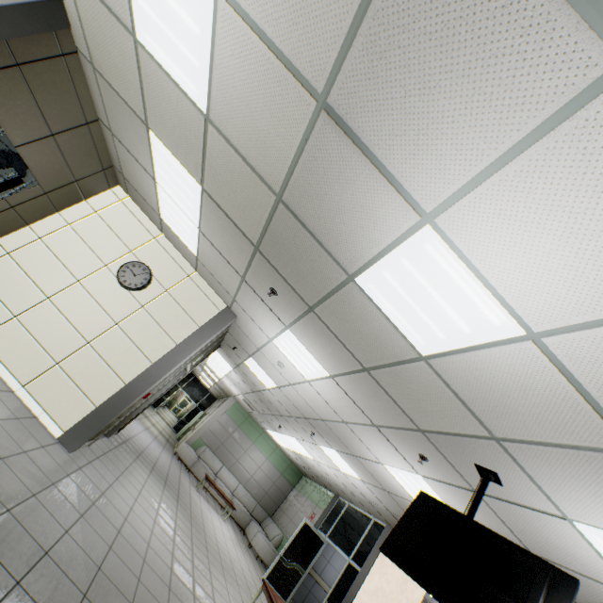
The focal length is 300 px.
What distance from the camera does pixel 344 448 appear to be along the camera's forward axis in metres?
6.58

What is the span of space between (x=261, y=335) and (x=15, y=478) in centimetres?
358

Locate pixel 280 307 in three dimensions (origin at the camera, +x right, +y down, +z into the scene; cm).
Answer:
(-30, 9, 430)

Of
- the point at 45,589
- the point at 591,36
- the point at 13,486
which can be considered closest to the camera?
the point at 591,36

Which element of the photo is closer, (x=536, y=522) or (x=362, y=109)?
(x=362, y=109)

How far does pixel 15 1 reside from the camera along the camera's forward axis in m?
3.03

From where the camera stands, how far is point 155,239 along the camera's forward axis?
5934mm

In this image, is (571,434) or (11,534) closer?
(571,434)

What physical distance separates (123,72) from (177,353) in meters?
4.05

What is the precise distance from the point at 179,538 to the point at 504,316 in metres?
6.77

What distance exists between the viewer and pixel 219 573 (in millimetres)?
6066

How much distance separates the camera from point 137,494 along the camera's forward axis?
219 inches

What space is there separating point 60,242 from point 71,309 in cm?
126

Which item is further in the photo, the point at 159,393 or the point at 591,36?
the point at 159,393

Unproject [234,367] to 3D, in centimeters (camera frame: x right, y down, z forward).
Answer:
(-217, 214, 970)

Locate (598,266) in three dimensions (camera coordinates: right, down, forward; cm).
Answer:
(143, -17, 145)

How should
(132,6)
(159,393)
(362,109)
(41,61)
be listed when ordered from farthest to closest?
(159,393) → (41,61) → (132,6) → (362,109)

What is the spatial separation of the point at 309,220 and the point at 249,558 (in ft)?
37.4

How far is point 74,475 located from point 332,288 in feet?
14.3

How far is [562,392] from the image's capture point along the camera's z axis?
2.02 meters

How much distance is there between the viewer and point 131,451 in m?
7.41

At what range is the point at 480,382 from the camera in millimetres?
2480

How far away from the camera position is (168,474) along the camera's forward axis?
29.3 feet
